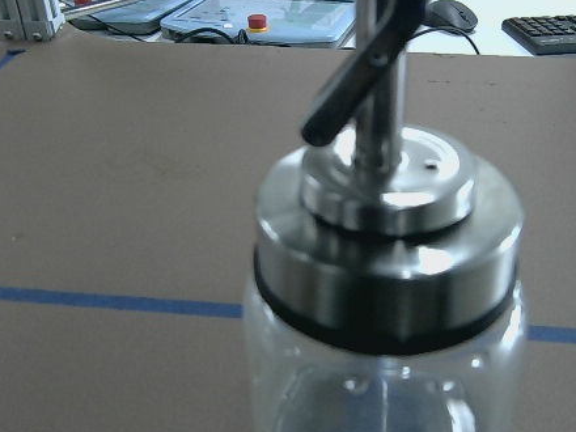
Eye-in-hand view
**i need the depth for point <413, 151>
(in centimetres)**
11.2 cm from the camera.

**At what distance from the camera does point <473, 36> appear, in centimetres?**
Approximately 96.0 cm.

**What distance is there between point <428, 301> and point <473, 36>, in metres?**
Somewhere around 0.957 m.

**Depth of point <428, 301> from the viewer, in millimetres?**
It's 98 mm away.

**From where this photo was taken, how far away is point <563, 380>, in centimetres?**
About 27.9 cm from the camera.

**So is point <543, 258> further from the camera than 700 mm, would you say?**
No

